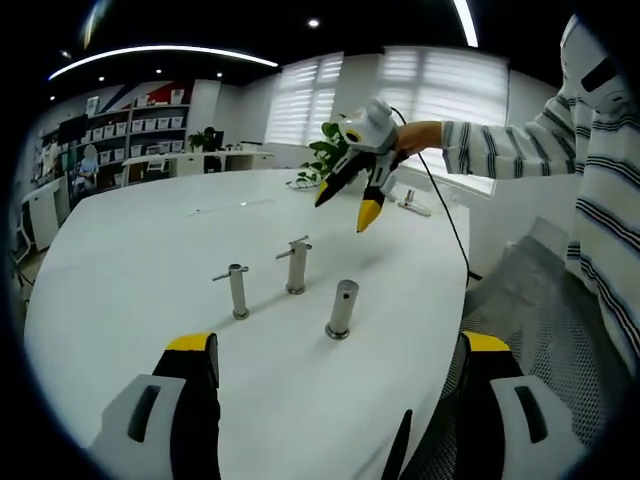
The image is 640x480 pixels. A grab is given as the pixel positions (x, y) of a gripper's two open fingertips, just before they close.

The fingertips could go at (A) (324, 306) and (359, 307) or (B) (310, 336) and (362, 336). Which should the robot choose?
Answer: A

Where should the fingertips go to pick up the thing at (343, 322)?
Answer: [[311, 301], [374, 315]]

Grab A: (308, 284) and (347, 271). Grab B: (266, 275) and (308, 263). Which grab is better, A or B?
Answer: B

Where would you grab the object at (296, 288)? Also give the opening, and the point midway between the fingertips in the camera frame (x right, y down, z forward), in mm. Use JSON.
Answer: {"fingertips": [[262, 273], [313, 265]], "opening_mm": 67, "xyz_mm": [-55, 30, 250]}

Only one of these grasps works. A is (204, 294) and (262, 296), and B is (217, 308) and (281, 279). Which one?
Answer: A

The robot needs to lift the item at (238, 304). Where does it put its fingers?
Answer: [[217, 291], [252, 296]]

